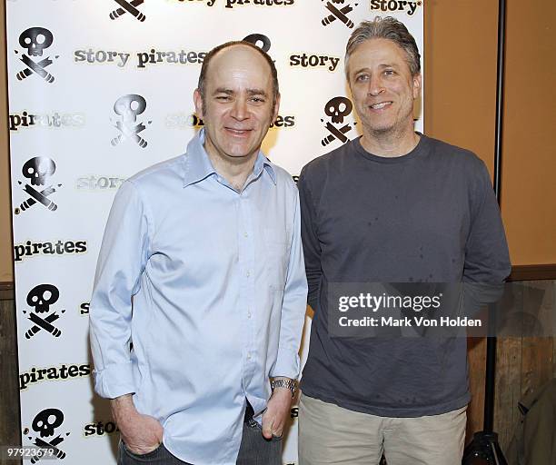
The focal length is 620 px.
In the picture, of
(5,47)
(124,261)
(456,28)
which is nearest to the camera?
(124,261)

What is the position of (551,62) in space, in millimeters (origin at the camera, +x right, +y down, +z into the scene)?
(1311, -815, 2971)

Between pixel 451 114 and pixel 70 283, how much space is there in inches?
73.6

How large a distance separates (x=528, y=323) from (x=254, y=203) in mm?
1919

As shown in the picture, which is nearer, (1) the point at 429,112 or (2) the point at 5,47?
(2) the point at 5,47

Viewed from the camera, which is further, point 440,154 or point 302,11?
point 302,11

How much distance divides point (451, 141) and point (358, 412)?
1.60m

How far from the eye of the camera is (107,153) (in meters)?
2.39

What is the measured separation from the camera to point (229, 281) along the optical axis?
163 cm

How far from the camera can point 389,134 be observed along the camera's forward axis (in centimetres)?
183

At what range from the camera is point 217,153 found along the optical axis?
1675 mm

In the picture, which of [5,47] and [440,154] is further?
[5,47]

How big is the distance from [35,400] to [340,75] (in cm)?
178

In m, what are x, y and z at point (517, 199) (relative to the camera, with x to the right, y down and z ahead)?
(1.16, -0.16, 3.00)

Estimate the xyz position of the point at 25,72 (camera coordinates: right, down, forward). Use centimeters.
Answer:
(-93, -59, 229)

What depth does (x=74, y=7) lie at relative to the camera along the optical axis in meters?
2.31

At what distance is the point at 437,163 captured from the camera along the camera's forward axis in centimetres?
184

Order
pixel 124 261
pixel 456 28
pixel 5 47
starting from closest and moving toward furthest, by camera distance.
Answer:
1. pixel 124 261
2. pixel 5 47
3. pixel 456 28

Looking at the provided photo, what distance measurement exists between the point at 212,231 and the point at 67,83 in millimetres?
1089

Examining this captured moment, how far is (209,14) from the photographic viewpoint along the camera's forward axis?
2420 millimetres

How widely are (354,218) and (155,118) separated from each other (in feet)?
3.31

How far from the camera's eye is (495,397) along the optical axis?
10.2 feet

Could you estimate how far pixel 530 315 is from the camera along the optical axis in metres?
3.02
